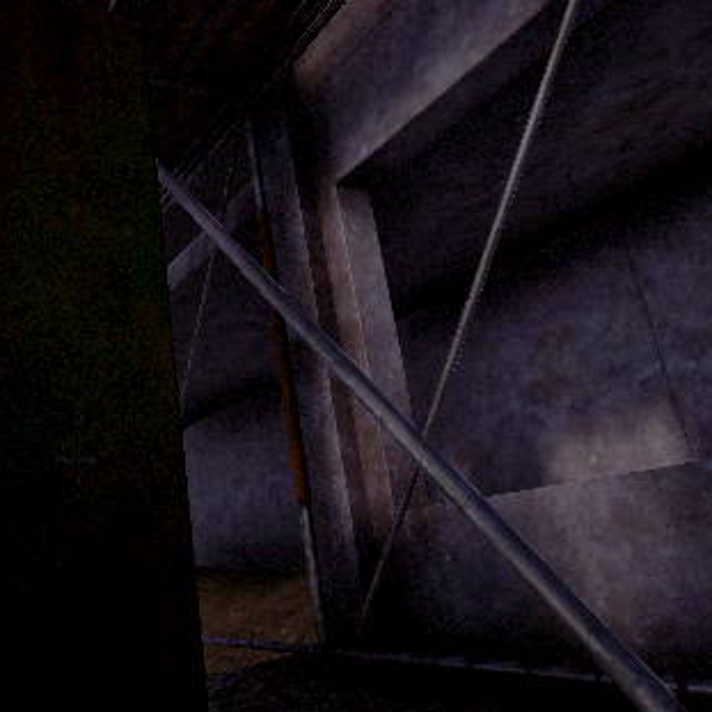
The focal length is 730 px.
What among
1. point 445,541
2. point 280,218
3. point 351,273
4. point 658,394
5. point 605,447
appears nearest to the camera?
point 445,541

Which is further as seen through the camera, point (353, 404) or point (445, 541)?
point (353, 404)

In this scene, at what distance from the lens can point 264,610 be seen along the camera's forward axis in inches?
438

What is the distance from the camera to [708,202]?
281 inches

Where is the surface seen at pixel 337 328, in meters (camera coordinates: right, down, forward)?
(-0.14, -0.20, 5.02)

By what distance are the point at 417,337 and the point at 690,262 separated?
3991mm

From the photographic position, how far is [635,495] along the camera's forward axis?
3276mm

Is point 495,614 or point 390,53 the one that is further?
point 390,53

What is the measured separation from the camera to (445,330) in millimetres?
10030

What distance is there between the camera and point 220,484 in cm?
1568

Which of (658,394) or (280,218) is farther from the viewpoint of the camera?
(658,394)

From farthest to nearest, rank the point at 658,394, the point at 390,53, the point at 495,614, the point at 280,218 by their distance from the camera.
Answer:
the point at 658,394 → the point at 280,218 → the point at 390,53 → the point at 495,614

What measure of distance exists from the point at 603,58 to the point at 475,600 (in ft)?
11.7

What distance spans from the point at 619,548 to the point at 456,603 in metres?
1.12

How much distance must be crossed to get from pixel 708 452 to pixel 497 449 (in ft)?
8.49

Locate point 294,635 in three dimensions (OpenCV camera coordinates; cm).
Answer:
(-78, 330, 908)

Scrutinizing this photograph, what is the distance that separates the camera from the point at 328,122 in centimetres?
509

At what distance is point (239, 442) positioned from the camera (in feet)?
49.2

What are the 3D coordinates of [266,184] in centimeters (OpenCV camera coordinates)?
(-70, -133, 551)

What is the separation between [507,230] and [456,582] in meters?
4.67

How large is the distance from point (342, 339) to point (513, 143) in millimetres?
2333

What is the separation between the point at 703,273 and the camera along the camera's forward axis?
7.20m

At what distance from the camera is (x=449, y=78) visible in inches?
161
